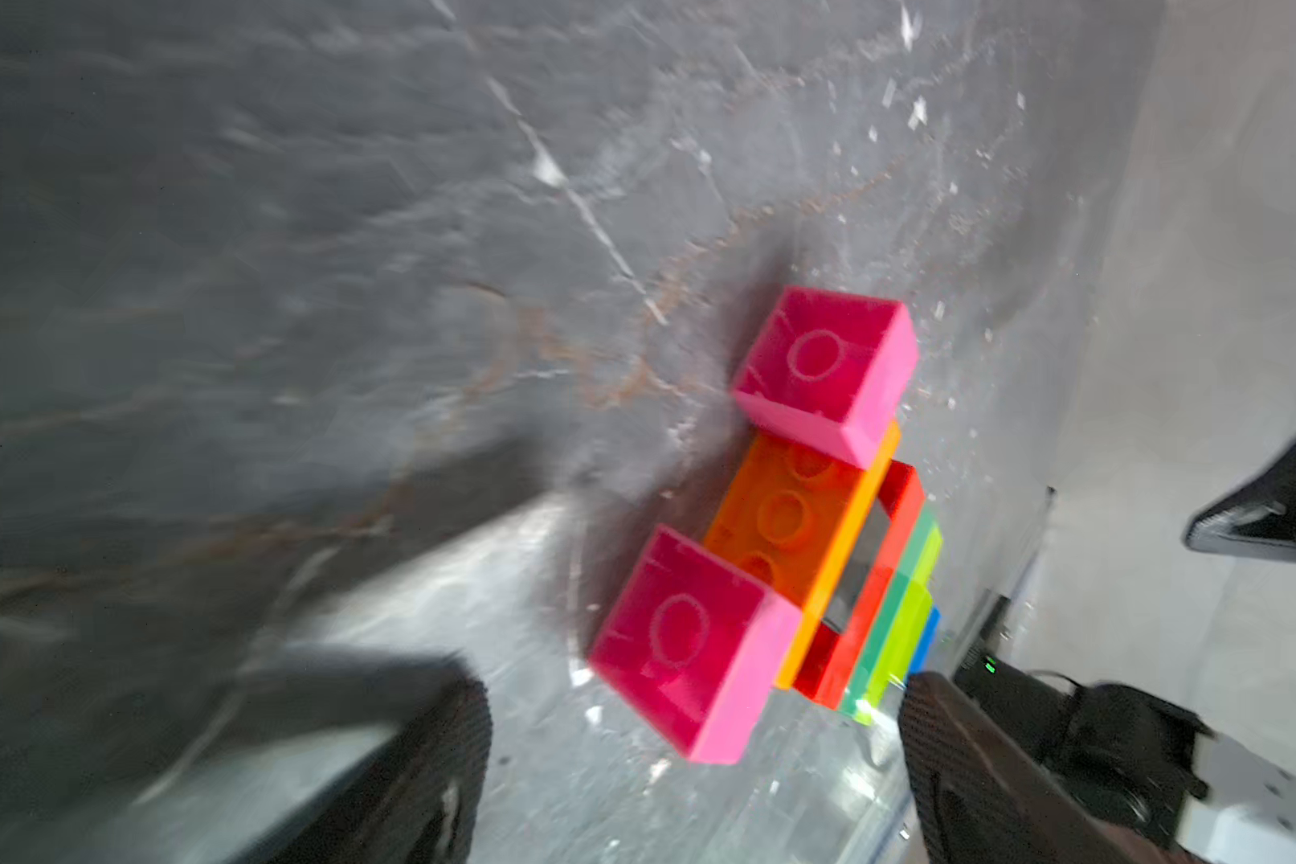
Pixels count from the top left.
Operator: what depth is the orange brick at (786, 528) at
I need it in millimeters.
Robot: 123 mm.
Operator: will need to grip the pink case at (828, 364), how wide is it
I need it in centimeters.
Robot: My estimate is 3.5 cm.
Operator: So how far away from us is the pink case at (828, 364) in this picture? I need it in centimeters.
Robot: It's roughly 11.8 cm from the lens.
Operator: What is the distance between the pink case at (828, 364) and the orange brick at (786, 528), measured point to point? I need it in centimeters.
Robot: Estimated: 3.6 cm.
